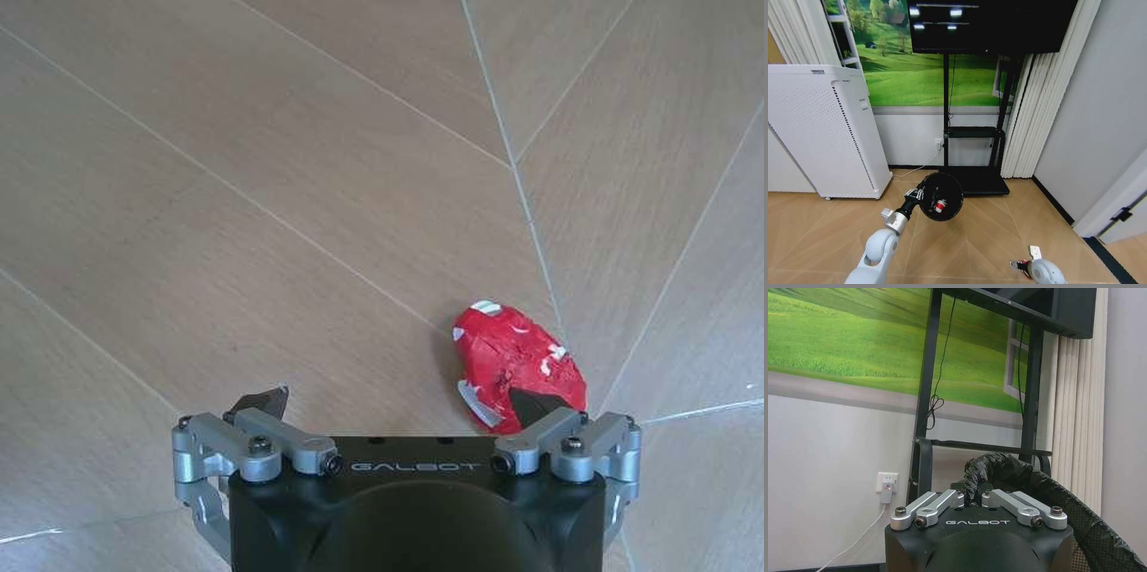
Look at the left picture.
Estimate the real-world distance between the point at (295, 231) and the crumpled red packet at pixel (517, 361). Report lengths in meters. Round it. 0.17 m
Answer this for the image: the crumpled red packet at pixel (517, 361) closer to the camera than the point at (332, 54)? yes
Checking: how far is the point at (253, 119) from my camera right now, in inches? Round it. 14 in
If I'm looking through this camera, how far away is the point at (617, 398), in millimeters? 311 mm
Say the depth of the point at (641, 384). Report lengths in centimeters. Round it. 32 cm
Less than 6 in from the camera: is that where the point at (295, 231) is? no
